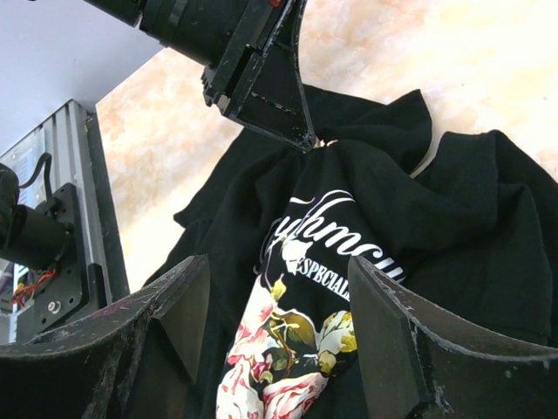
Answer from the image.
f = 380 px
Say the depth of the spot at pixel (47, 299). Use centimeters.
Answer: approximately 42.2 cm
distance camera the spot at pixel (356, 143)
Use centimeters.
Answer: approximately 28.2 cm
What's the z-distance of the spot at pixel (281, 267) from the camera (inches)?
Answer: approximately 9.6 in
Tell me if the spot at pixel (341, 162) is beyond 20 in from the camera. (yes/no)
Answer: no
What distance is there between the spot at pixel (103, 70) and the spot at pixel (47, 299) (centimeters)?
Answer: approximately 40.4 cm
